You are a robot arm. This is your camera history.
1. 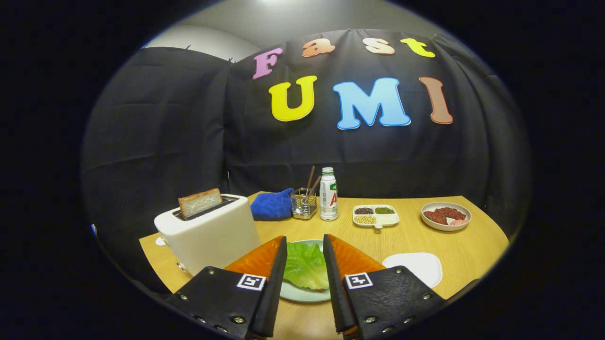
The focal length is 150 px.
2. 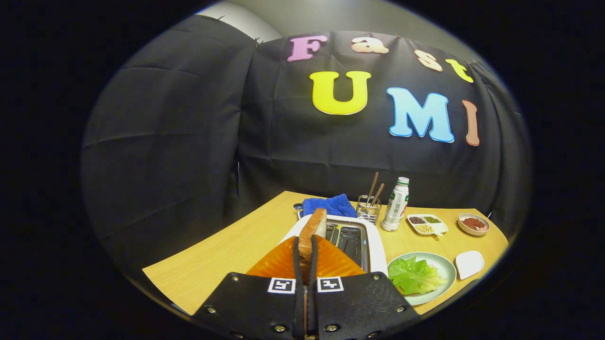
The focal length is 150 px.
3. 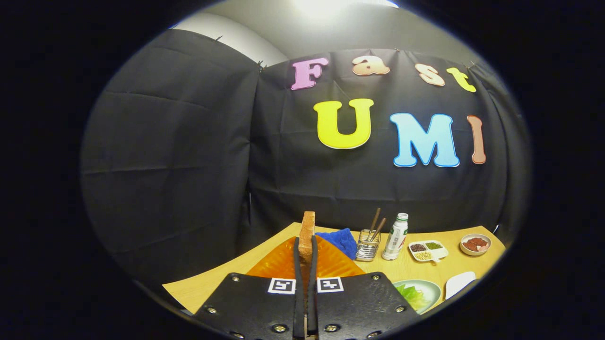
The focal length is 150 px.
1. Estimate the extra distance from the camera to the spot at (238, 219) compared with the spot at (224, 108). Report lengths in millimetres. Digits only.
150
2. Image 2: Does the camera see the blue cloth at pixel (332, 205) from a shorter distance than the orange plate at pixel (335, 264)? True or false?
False
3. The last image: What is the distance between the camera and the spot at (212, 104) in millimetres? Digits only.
673
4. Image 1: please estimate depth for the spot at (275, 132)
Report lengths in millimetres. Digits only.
838
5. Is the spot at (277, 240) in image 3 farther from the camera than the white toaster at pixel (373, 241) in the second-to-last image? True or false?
True
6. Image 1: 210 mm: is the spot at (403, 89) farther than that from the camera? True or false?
True
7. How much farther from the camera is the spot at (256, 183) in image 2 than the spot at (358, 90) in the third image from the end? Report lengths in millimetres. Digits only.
271
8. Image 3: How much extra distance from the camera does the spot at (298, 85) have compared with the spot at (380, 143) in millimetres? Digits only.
169
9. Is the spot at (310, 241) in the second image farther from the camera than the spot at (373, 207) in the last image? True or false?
False
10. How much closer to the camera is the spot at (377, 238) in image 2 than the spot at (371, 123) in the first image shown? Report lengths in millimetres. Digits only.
458
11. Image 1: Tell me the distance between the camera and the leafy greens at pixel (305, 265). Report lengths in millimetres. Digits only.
262
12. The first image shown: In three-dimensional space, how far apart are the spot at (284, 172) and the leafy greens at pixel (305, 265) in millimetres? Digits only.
653
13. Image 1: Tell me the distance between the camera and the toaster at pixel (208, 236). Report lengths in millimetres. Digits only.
213
